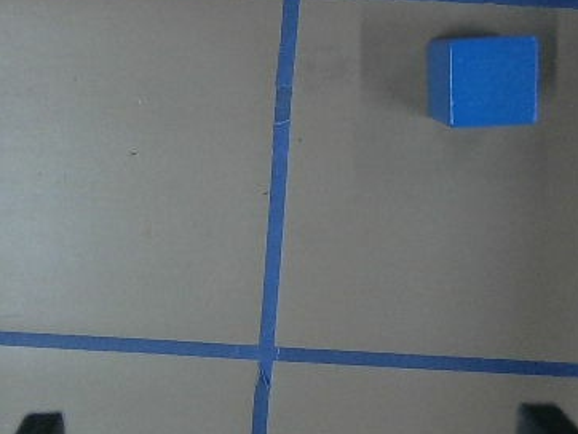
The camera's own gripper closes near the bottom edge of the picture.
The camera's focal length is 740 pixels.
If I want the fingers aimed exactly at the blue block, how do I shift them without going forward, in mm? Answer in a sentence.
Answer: The planar move that aligns the end effector with the blue block is 123 mm to the right and 76 mm up.
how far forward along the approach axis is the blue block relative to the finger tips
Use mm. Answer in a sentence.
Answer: The axial distance from the jaws to the blue block is 259 mm.
